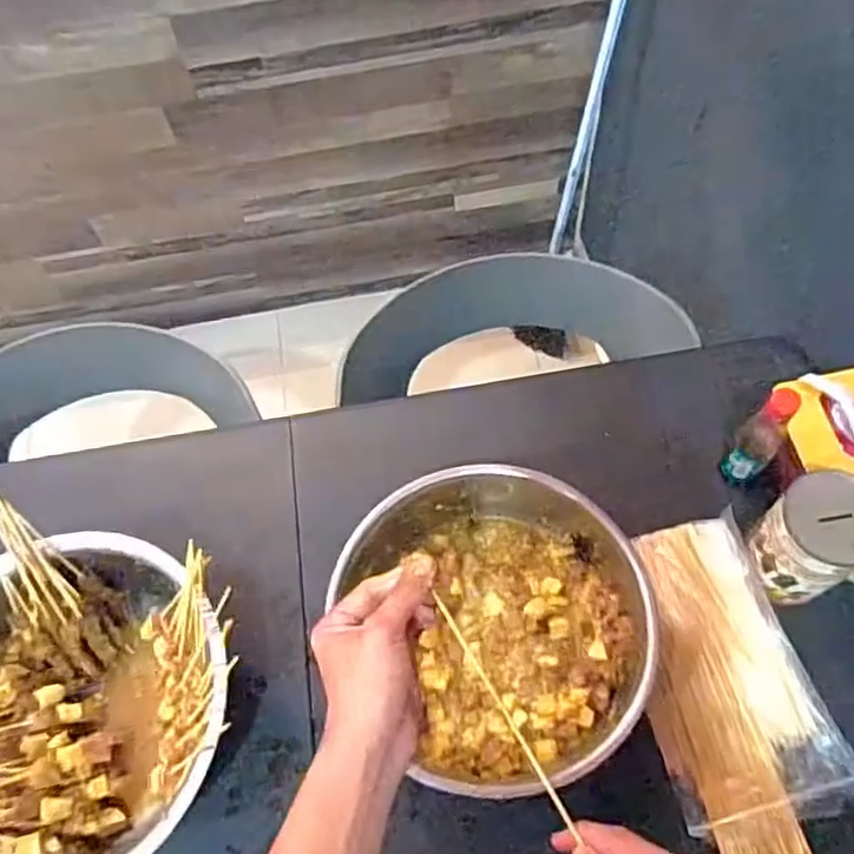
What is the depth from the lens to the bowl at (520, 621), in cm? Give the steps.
Edge pixels: (491, 463), (491, 800)
Actual size across the line of sight ~ 30.7 cm
Apparent size = 800 - 463 = 337 px
Focal length ~ 740 px
Depth = focal length * actual size / apparent size = 740 * 30.7 / 337 = 67.4 cm
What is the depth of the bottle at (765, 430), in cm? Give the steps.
Edge pixels: (788, 387), (733, 485)
Actual size across the line of sight ~ 10.7 cm
Apparent size = sqrt((788 - 733)**2 + (485 - 387)**2) = 112 px
Depth = focal length * actual size / apparent size = 740 * 10.7 / 112 = 70.7 cm
